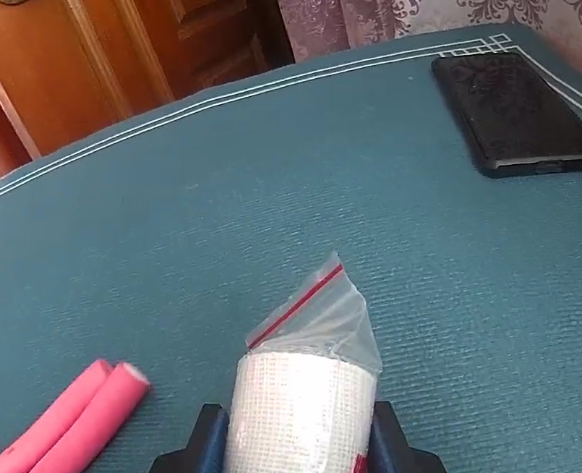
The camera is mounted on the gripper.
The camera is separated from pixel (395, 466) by 8 cm.
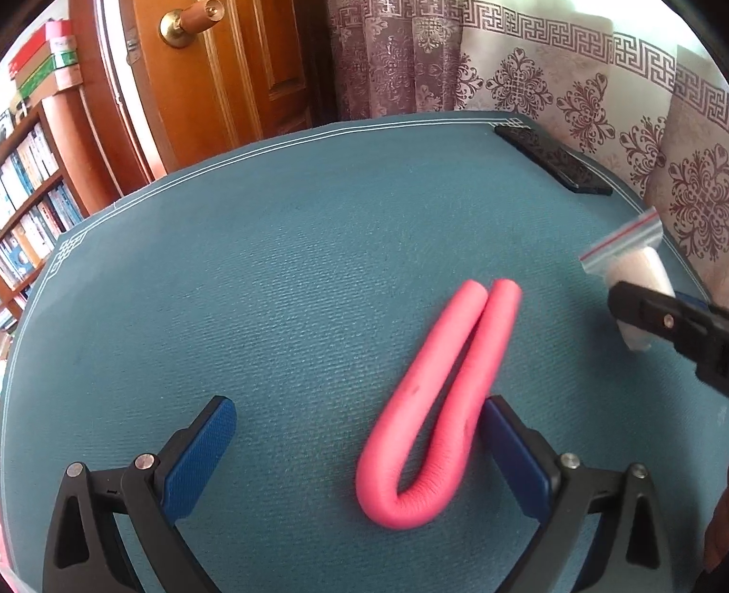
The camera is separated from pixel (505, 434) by 8 cm.
